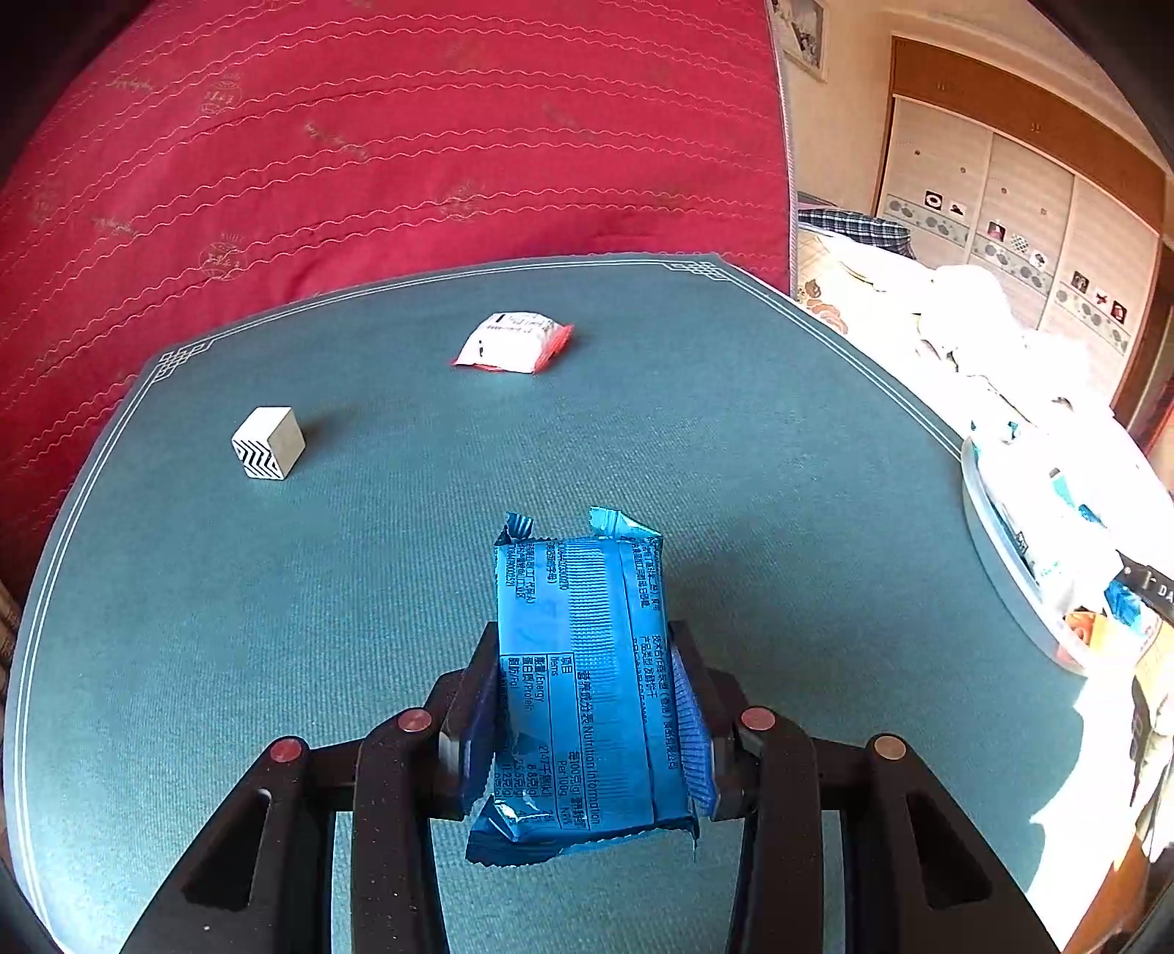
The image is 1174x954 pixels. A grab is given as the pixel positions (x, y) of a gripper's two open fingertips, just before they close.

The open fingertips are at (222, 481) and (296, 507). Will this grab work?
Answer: No

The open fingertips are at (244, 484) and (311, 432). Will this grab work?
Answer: Yes

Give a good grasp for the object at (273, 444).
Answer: [[232, 478], [313, 426]]

